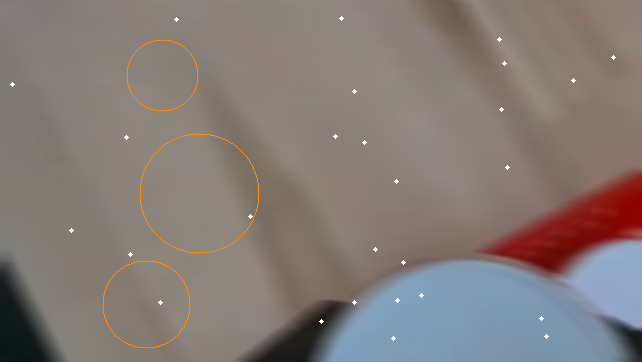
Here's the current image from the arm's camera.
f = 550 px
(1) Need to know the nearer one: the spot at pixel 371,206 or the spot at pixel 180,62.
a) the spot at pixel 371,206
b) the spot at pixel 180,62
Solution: a
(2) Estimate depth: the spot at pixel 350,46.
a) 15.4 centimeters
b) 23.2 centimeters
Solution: b
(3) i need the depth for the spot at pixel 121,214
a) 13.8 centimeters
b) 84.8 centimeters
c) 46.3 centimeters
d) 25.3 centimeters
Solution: d
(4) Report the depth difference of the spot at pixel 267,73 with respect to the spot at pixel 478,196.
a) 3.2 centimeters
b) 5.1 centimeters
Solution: a
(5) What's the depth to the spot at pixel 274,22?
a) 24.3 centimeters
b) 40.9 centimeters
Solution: a
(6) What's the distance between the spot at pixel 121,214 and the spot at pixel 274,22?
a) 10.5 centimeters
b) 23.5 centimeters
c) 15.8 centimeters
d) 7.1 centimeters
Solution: a
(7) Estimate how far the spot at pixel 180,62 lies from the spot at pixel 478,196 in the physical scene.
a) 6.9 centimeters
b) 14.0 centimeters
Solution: b
